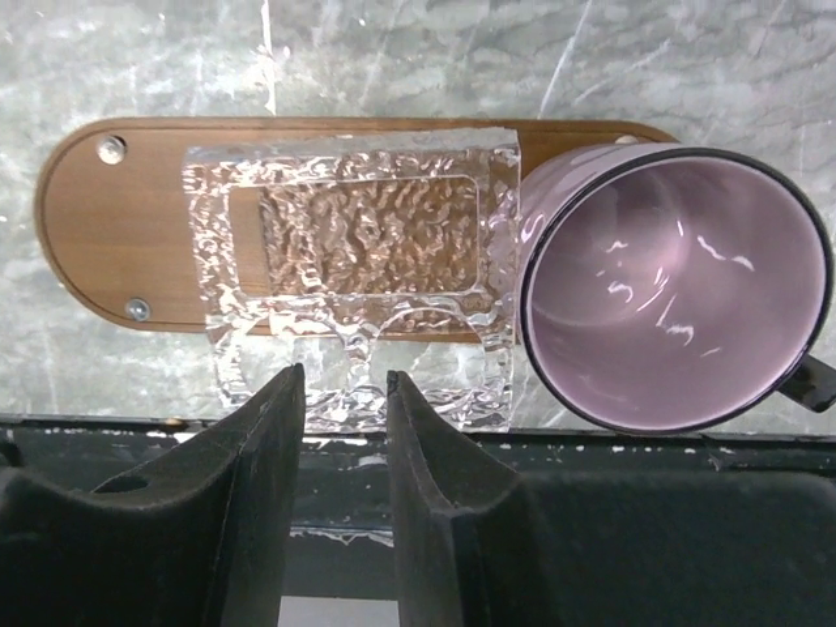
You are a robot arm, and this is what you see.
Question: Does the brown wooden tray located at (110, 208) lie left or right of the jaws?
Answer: left

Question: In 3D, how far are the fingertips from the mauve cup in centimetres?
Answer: 16.3

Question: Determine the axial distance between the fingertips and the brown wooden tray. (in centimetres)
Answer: 12.3

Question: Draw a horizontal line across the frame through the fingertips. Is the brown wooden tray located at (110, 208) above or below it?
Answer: above

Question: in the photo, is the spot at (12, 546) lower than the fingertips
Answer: yes

